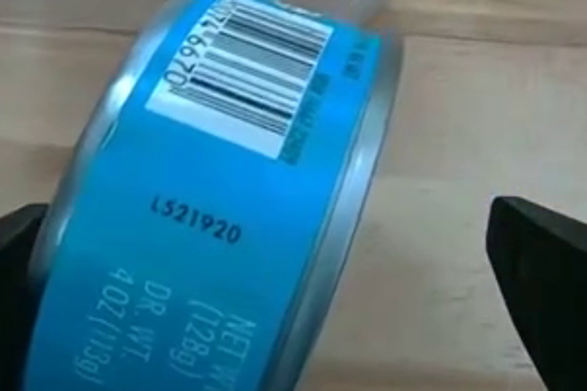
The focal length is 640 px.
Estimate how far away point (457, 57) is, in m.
0.16
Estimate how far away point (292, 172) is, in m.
0.07
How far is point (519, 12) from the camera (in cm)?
16.4
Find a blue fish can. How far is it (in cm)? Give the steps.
Position in the image: (195, 242)
Edges: (57, 196), (335, 289)
Size in the image = sqrt((335 - 57)^2 + (289 - 196)^2) = 293 px
True size ≈ 3.4 cm
Distance from the camera = focal length * true size / size in the image = 640 * 3.4 / 293 = 7.4 cm
